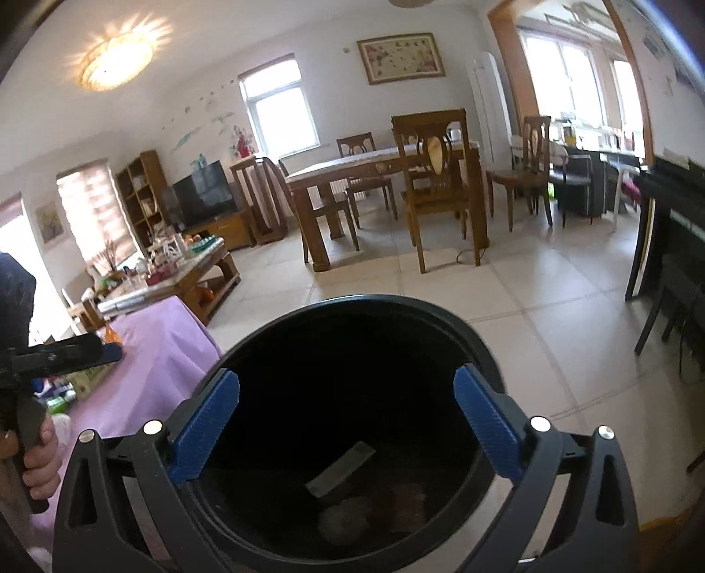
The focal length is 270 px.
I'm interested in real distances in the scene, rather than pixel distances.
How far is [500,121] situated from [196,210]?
153.57 inches

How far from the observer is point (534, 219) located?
1917 mm

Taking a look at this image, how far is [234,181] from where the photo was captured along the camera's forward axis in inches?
117.09

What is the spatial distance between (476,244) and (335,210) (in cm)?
108.5

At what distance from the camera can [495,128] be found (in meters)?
2.170

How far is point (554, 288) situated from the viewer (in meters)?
1.176

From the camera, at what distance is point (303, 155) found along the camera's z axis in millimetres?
2951

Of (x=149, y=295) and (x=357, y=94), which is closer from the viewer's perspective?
(x=149, y=295)

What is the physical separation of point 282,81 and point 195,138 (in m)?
1.430

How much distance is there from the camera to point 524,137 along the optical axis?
170.4cm

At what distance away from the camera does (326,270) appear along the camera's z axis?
205.0 cm

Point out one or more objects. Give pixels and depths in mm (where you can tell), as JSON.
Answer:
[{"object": "cluttered coffee table", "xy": [179, 274], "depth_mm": 1692}, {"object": "clear plastic tray", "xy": [341, 469]}, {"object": "wooden dining table", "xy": [375, 172], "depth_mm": 1612}, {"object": "purple cloth", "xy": [162, 344], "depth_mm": 320}]

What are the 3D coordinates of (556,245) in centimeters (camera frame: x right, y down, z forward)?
(150.4, -35.4, 150.7)

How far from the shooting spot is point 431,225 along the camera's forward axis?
2.287 m

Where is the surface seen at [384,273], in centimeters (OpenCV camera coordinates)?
(23.9, -14.4, 178.3)

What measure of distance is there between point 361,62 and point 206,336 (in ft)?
10.736

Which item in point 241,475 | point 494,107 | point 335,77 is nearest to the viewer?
point 241,475

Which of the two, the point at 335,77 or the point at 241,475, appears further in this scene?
the point at 335,77
